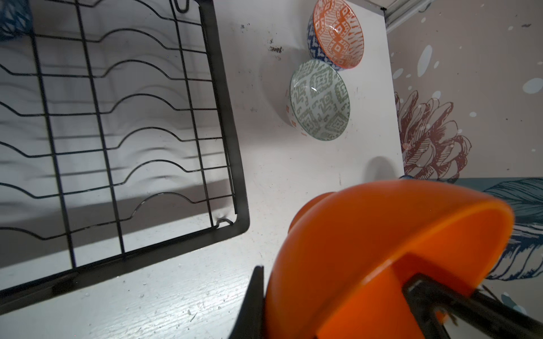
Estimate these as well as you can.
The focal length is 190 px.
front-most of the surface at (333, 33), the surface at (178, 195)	The surface at (178, 195).
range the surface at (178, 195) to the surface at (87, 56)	0.163 m.
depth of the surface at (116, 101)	0.210 m.
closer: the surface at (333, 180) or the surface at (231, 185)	The surface at (231, 185).
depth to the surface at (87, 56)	0.197 m.
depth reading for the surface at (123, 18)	0.211 m.
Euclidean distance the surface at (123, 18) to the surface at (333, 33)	0.335 m.
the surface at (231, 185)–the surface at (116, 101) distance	0.154 m.
